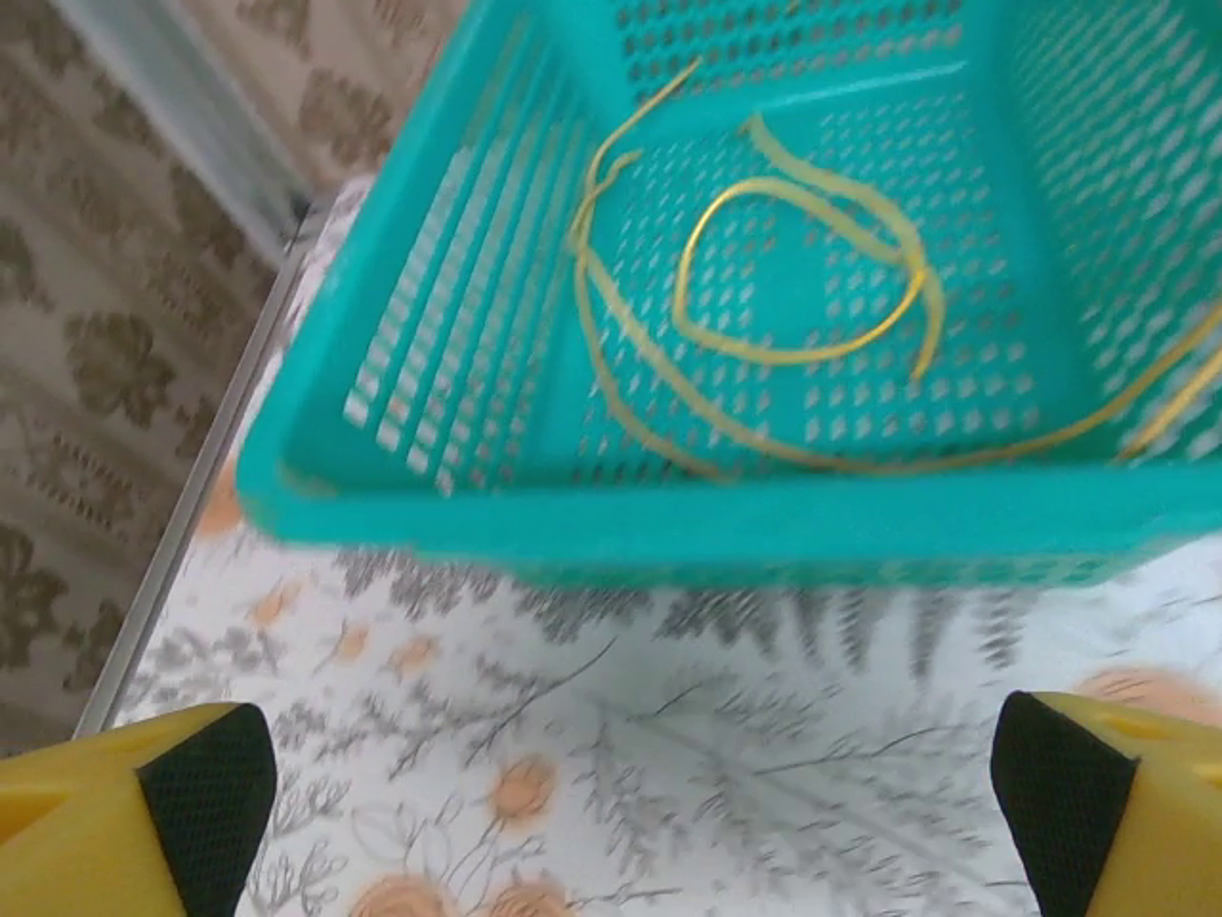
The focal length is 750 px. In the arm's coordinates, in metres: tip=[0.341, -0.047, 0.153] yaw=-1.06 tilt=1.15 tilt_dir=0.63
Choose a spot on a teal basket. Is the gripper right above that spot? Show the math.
Teal basket: at (434, 421)
Where the gripper would land: (766, 901)
Offset right in the image ≈ -0.087 m
Offset up in the image ≈ 0.137 m
Image right, in the arm's axes = (cos(yaw), sin(yaw)) = (cos(-1.06), sin(-1.06)) = (0.489, -0.872)
Image up, in the arm's axes = (-sin(yaw), cos(yaw)) = (0.872, 0.489)
Move = offset right × image right + offset up × image up = -0.087 × (0.489, -0.872) + 0.137 × (0.872, 0.489) = (0.077, 0.143) m
Target = tip + move = (0.341, -0.047) + (0.077, 0.143) = (0.418, 0.096) m
Length of the move = √(0.077² + 0.143²) = 0.162 m
Lined up (within 0.02 m)? 0.162 ≥ 0.02, so no
